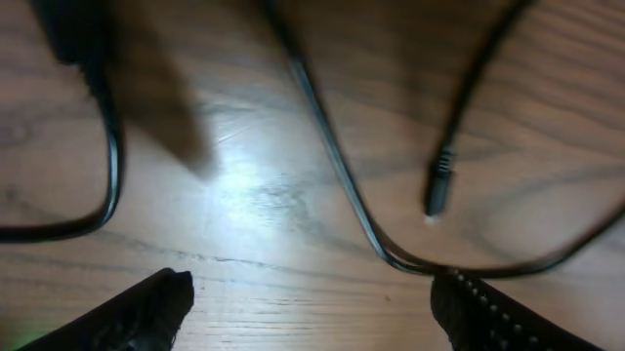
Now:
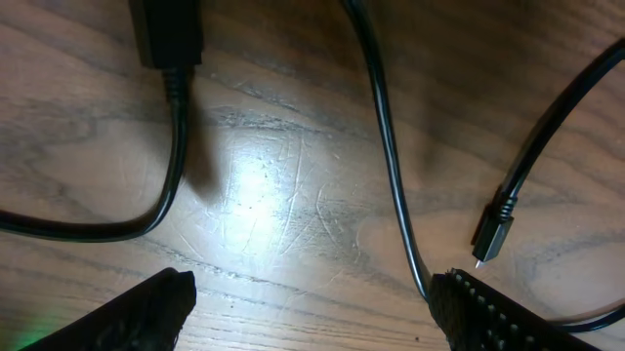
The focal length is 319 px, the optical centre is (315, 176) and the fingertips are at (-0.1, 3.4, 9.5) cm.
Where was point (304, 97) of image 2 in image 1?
[229, 79]
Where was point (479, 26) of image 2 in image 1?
out of view
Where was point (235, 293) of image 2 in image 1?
[203, 275]
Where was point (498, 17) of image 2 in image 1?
out of view
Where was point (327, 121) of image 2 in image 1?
[255, 99]
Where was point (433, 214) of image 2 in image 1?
[378, 176]
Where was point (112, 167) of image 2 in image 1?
[58, 165]
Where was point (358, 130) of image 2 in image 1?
[287, 103]
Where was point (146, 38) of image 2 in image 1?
[51, 35]
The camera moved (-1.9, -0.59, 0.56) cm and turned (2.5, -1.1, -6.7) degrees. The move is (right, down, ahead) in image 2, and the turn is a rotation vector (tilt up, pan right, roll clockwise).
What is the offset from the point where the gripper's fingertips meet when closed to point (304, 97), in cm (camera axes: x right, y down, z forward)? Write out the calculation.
Same point in image 1: (229, 79)
Lens distortion: small
Corrected for the turn = (229, 79) rotated by (-2.5, 1.1, 6.7) degrees = (247, 86)
Parallax in x = 247 − 304 = -57 px
Pixels from centre = 247 − 315 = -68 px
Depth = (focal length × move right − pixels from centre × move ahead) / parallax = (319 × (-1.9) − (-68) × 0.56) / (-57) = (-606.1 − (-38.08)) / (-57) = -568.02 / (-57) = 10.0 cm
Right of the camera = (x − centre x) × depth / focal length = (304 − 315) × 10.0 / 319 = -0.3 cm
Down from the camera = (y − centre y) × depth / focal length = (97 − 176) × 10.0 / 319 = -2.5 cm
From the fingertips = (right, down, depth) − fingertips = (-0.3, -2.5, 10.0) − (-0.1, 3.4, 9.5) = (-0.2, -5.9, 0.5) cm
Is that point where the fingertips would close? no
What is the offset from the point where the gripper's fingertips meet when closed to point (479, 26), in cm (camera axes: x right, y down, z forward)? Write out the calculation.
Same point in image 1: out of view, so can't triangulate
Estimated depth ≈ 9.5 cm
Right of the camera = (x − centre x) × depth / focal length = (479 − 315) × 9.5 / 319 = 4.9 cm
Down from the camera = (y − centre y) × depth / focal length = (26 − 176) × 9.5 / 319 = -4.5 cm
From the fingertips = (right, down, depth) − fingertips = (4.9, -4.5, 9.5) − (-0.1, 3.4, 9.5) = (5.0, -7.9, 0.0) cm
Is that point where the fingertips would close? no
